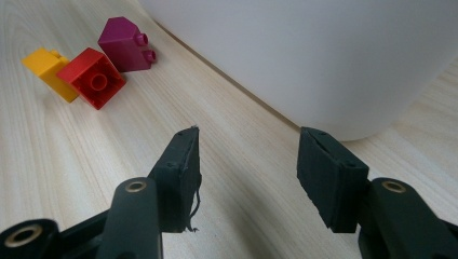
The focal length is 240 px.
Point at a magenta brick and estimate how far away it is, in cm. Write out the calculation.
Position in the image: (126, 44)
Opposite edges: (108, 21), (144, 69)
Span in the image = √((144 - 108)² + (69 - 21)²) = 60 px
Actual span ≈ 4.6 cm
Distance = focal length · actual span / span in the image = 240 · 4.6 / 60 = 18.4 cm
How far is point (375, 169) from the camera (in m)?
0.129
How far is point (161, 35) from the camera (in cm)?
22.2
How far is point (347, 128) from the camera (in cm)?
11.8
